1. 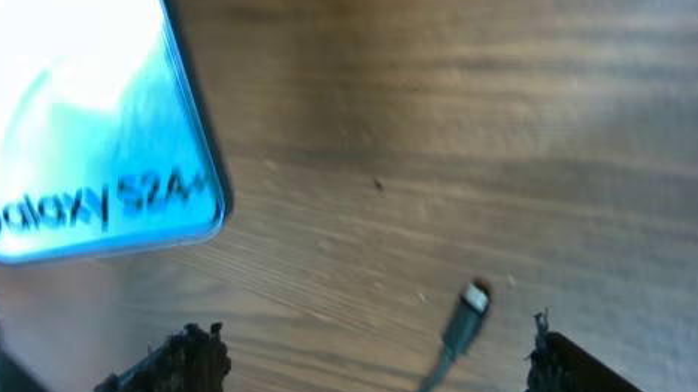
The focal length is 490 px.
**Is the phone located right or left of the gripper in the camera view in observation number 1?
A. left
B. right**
A

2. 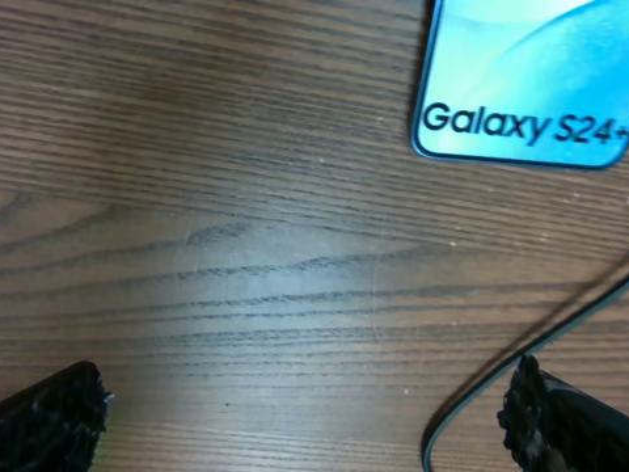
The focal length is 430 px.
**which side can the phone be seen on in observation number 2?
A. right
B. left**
A

